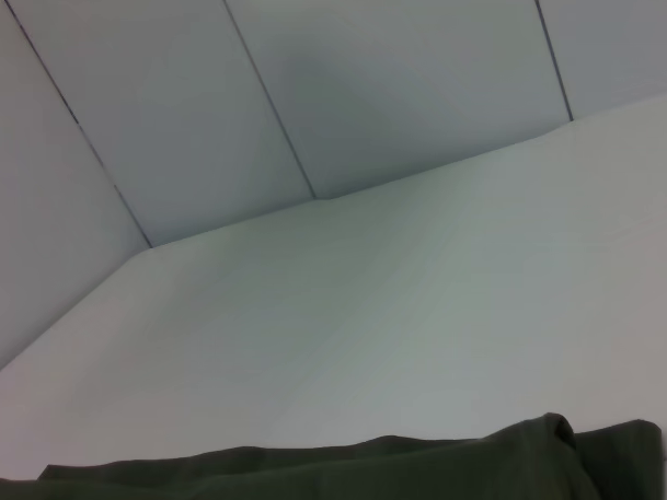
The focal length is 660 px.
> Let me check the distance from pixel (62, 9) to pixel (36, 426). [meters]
Just about 0.663 m.
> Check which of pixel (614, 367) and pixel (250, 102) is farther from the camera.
Pixel (250, 102) is deeper.
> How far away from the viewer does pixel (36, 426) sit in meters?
I'd estimate 0.729 m.
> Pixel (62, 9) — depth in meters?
Close to 1.053 m.
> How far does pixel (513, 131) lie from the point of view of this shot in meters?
I'd say 0.909 m.
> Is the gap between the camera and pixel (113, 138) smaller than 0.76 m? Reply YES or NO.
NO
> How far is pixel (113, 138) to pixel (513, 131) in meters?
0.659 m or so.
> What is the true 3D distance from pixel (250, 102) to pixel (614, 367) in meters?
Straight line: 0.732 m.
